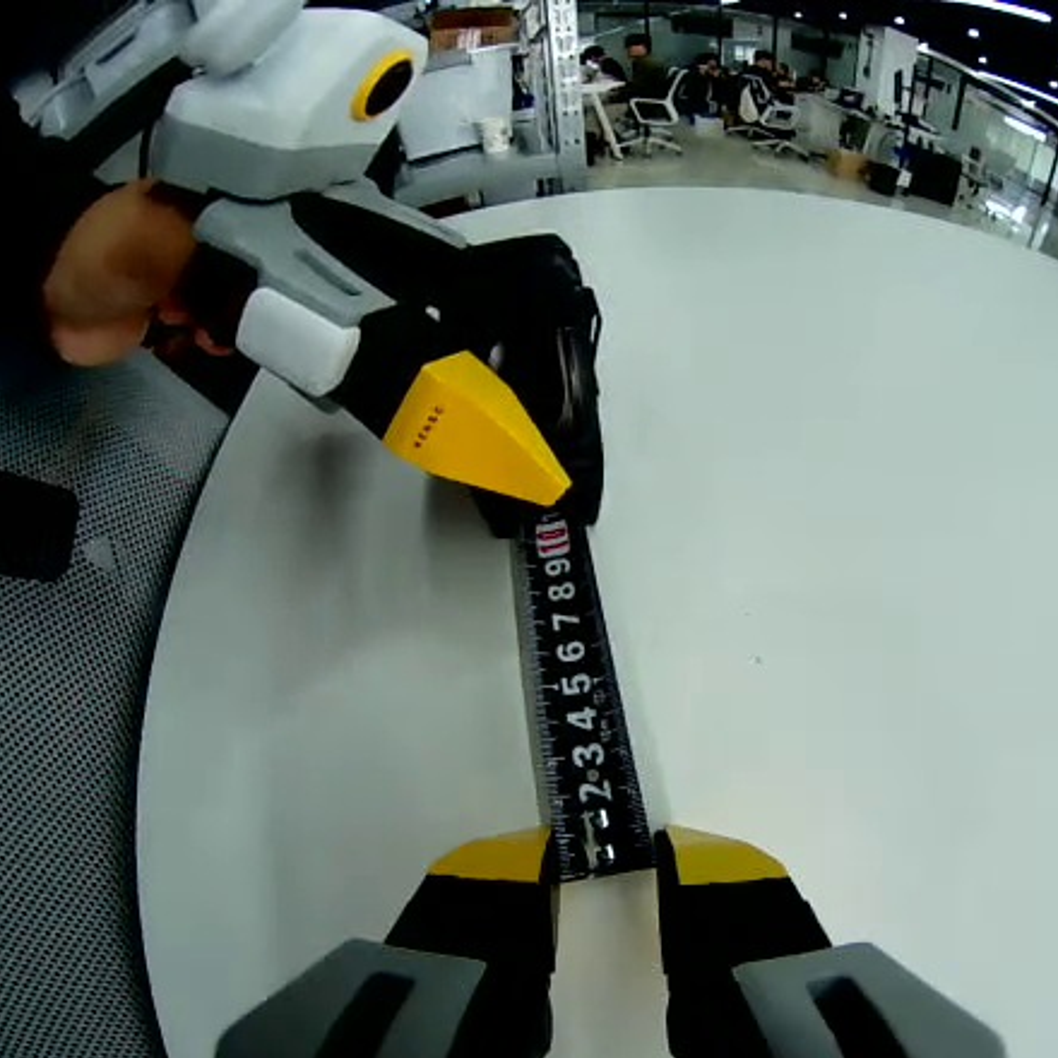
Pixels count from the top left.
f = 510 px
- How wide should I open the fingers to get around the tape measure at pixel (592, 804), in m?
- 0.024m
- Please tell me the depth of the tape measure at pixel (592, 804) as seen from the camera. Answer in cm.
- 11.7cm
